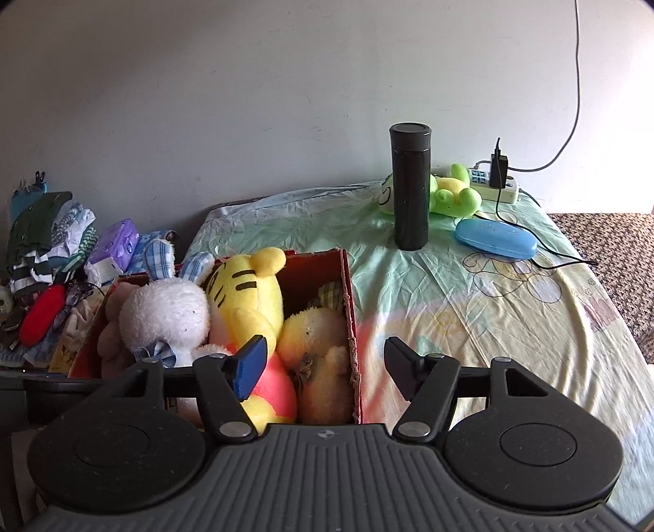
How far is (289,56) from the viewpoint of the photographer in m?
0.51

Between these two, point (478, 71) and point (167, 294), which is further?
point (478, 71)

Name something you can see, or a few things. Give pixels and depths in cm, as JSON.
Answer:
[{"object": "green frog plush", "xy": [450, 197], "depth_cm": 50.1}, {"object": "cream bear", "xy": [314, 340], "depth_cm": 24.5}, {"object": "yellow tiger", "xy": [245, 295], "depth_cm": 23.3}, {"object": "black flask", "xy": [410, 188], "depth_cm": 42.7}, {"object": "red cardboard box", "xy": [348, 287], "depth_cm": 27.5}, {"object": "white rabbit", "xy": [163, 315], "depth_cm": 19.5}]

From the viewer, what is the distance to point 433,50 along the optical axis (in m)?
0.49

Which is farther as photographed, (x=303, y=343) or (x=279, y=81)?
(x=279, y=81)

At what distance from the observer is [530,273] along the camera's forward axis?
1.363 feet

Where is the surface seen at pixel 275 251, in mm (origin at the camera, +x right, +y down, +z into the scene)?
(-44, -13, 258)

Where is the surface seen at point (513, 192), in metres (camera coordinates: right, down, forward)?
(0.395, -0.156, 0.550)

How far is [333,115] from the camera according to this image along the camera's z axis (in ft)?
1.94

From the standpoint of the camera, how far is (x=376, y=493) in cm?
4.0

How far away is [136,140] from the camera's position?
593mm

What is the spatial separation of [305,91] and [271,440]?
0.64 meters

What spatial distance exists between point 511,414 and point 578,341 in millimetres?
400

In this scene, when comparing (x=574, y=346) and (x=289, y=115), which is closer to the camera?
(x=574, y=346)

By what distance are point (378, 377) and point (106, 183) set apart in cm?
81.9

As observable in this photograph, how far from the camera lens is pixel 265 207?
649 millimetres

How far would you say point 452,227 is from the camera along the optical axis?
1.735ft

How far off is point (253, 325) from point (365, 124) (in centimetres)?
54.1
